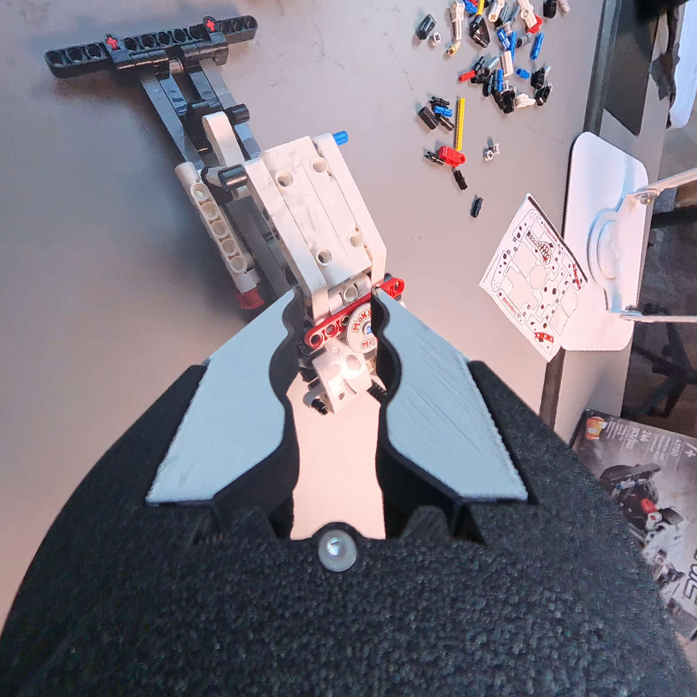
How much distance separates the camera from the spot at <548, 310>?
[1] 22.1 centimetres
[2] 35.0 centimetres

[2] 35.0 centimetres

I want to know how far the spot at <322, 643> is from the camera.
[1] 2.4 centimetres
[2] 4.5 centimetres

[2] 4.5 centimetres

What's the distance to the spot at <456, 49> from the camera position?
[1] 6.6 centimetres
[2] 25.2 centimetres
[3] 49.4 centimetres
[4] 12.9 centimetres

[2] 25.2 centimetres

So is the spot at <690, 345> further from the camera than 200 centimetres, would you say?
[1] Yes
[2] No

[1] Yes

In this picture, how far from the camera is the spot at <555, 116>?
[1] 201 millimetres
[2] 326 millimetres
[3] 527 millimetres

[2] 326 millimetres

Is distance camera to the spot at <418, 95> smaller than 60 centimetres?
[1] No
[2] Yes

[2] Yes

